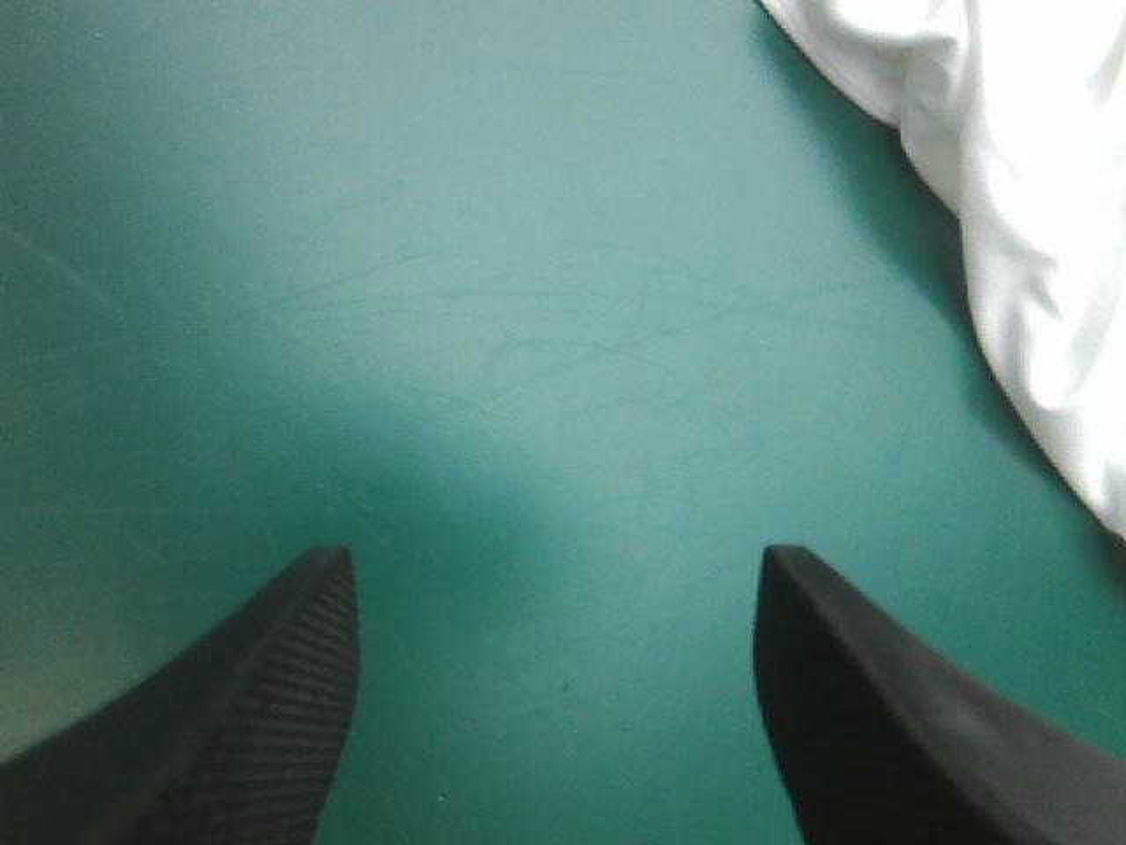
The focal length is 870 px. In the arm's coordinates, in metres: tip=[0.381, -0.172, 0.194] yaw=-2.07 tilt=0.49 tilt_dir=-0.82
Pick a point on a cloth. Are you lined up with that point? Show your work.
Cloth: pixel (1003, 92)
Going straight down, the gripper lands at: (492, 540)
Error right in the image: about 0.144 m
Error up in the image: about 0.120 m
Image right, in the arm's axes = (cos(yaw), sin(yaw)) = (cos(-2.07), sin(-2.07)) = (-0.479, -0.878)
Image up, in the arm's axes = (-sin(yaw), cos(yaw)) = (0.878, -0.479)
Move = error right * image right + error up * image up = 0.144 * (-0.479, -0.878) + 0.120 * (0.878, -0.479) = (0.036, -0.184) m
Goal = tip + move = (0.381, -0.172) + (0.036, -0.184) = (0.417, -0.356) m
Length of the move = sqrt(0.036^2 + (-0.184)^2) = 0.187 m
Lined up (within 0.02 m)? 0.187 >= 0.02, so no
